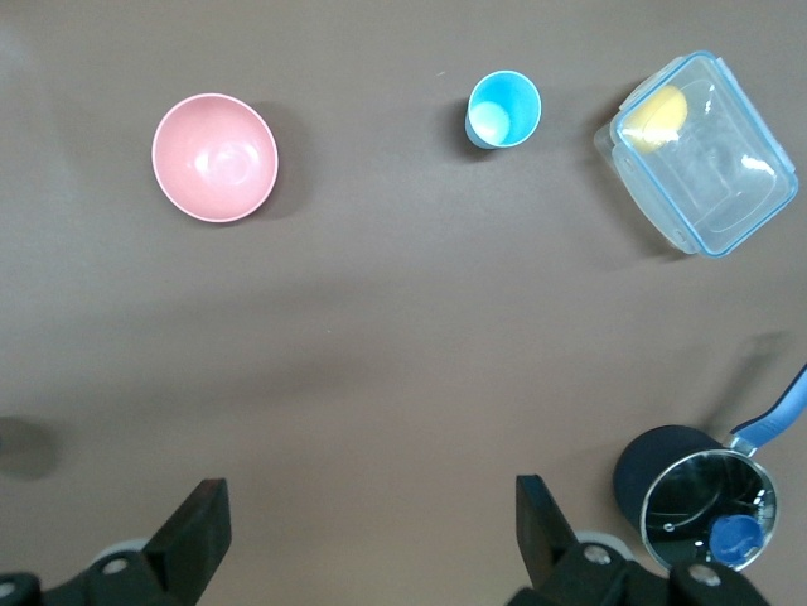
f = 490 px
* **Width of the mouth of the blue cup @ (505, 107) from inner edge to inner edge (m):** 0.068 metres
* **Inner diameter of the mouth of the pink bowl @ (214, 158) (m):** 0.123 metres
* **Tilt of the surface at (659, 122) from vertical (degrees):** 78 degrees
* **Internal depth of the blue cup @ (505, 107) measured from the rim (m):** 0.066 metres
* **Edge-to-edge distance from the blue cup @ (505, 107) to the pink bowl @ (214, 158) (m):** 0.205 metres
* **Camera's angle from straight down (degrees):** 10 degrees
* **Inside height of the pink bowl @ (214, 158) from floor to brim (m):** 0.034 metres
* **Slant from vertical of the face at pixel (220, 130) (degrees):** 64 degrees
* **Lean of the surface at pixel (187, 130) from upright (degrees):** 48 degrees
